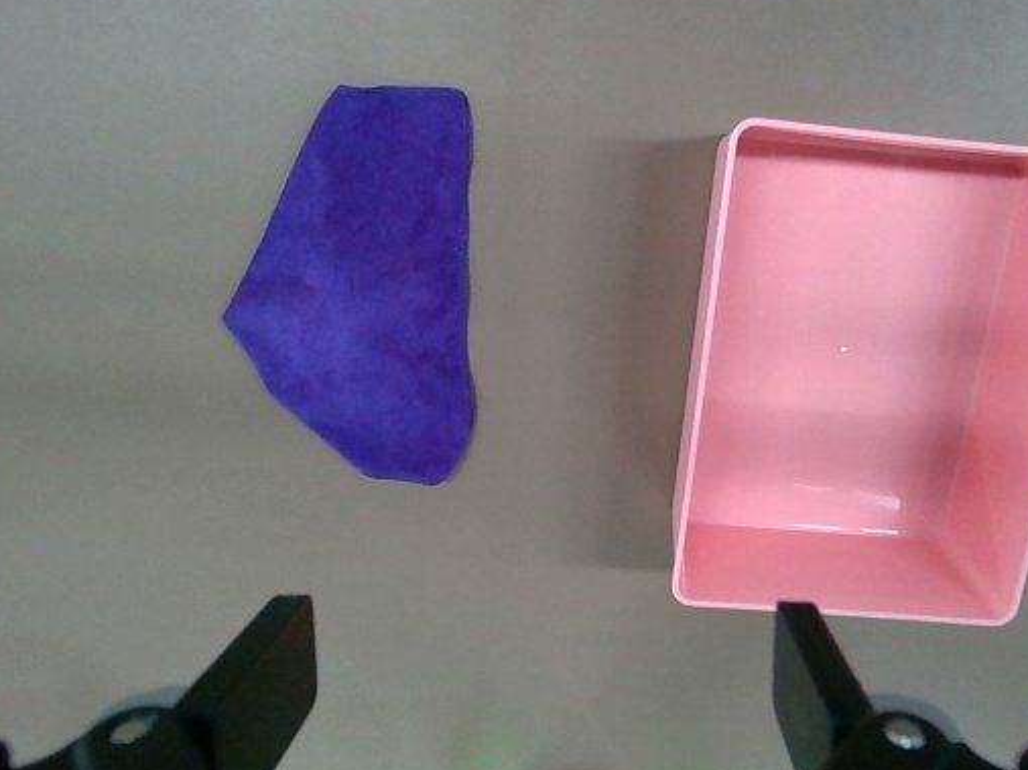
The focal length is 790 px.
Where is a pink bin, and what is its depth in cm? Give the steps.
Location: (898, 291)
Opposite edges: (867, 613), (925, 140)
Span in the image = √((925 - 867)² + (613 - 140)²) = 477 px
Real span ≈ 33.1 cm
Distance = focal length × real span / span in the image = 790 × 33.1 / 477 = 54.8 cm
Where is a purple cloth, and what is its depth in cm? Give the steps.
Location: (348, 307)
Opposite edges: (345, 88), (350, 462)
Span in the image = √((350 - 345)² + (462 - 88)²) = 374 px
Real span ≈ 27.6 cm
Distance = focal length × real span / span in the image = 790 × 27.6 / 374 = 58.3 cm
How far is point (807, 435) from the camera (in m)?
0.604
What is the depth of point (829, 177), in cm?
55.5
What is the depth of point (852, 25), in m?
0.531
